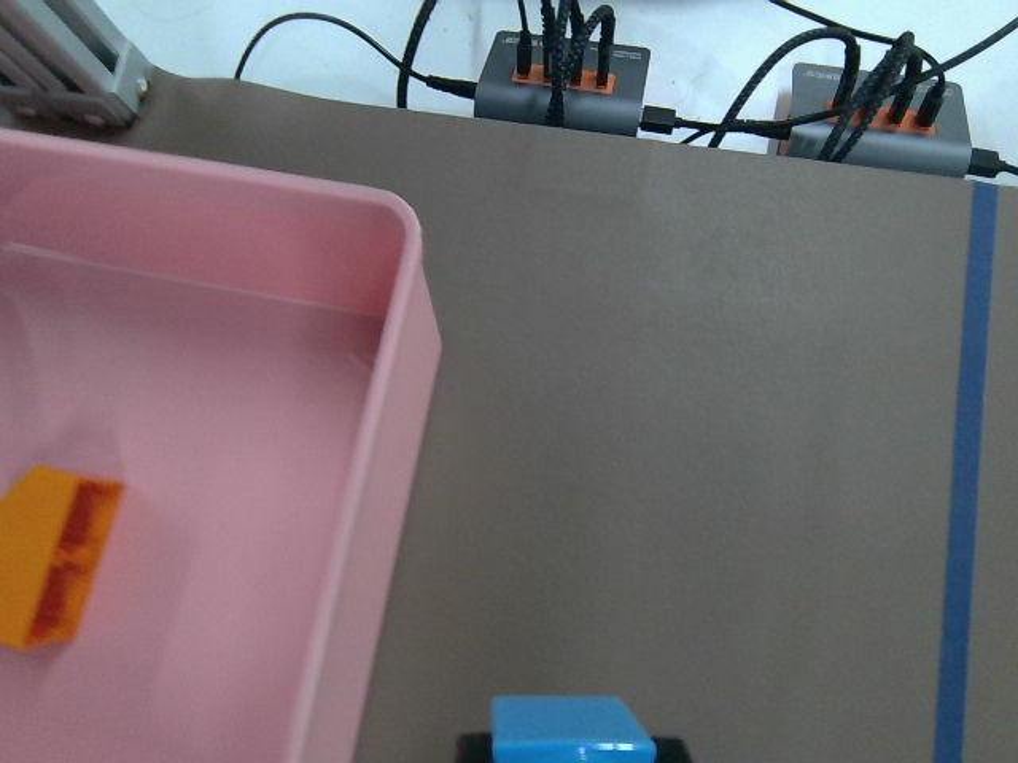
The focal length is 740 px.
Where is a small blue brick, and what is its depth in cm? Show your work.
Position in the image: (570, 733)
Opposite edges: (492, 729), (643, 729)
Span in pixels = 643 - 492 = 151 px
Real span: about 3.0 cm
Depth = focal length * real span / span in pixels = 740 * 3.0 / 151 = 14.7 cm
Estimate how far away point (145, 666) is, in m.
0.287
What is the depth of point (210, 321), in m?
0.316
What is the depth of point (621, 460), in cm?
29.4
